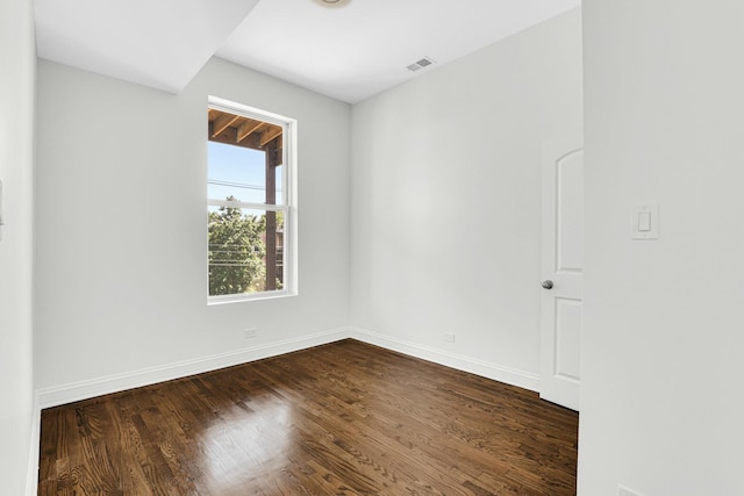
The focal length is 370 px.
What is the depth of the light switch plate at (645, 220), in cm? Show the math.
Endpoints: (645, 205), (645, 239)
Real size ≈ 11.9 cm
Size in pixels = 239 - 205 = 34 px
Distance from the camera = focal length · real size / size in pixels = 370 · 11.9 / 34 = 129.5 cm
